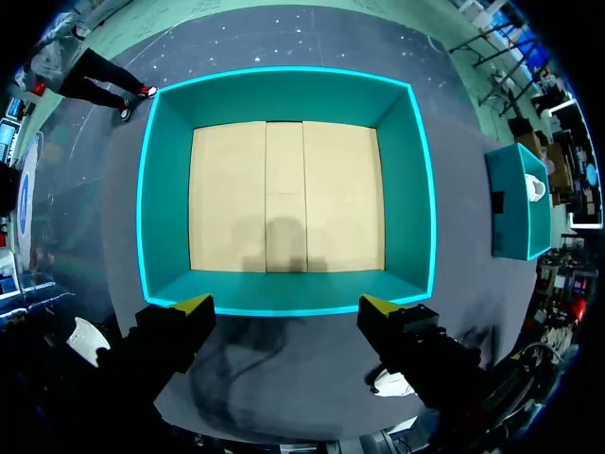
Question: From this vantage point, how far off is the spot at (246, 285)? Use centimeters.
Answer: It's roughly 26.9 centimeters from the lens.

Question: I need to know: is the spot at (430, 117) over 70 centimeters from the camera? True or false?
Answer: False.

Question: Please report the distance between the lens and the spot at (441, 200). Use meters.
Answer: Depth: 0.348 meters.

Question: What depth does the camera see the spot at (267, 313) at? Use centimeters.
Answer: About 19.7 centimeters from the camera.

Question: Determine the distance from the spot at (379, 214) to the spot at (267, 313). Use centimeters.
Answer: Roughly 25.7 centimeters in a straight line.

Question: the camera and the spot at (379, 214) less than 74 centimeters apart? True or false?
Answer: True.

